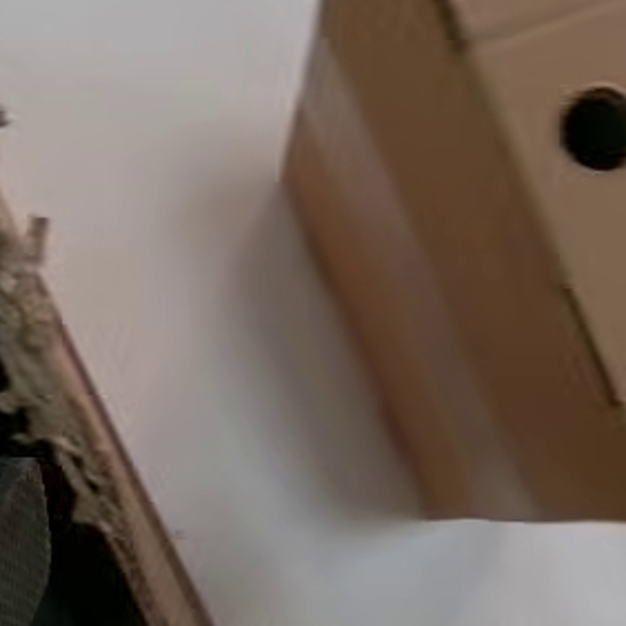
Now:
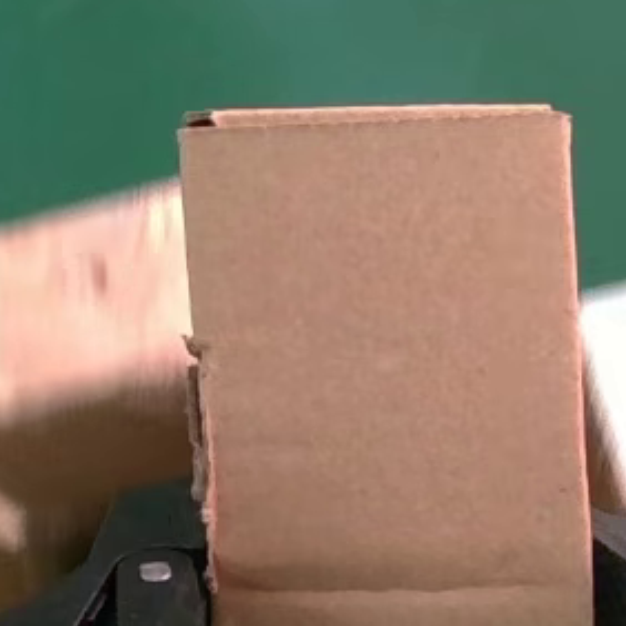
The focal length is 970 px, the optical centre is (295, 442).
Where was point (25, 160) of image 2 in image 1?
out of view
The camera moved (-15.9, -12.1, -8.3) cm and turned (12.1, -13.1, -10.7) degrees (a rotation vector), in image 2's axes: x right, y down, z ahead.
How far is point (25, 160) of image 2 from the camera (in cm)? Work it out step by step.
In image 1: out of view, so can't triangulate
Estimated depth ≈ 63.8 cm
